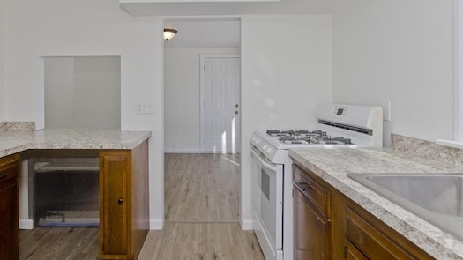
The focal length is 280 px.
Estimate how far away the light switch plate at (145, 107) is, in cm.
269.5
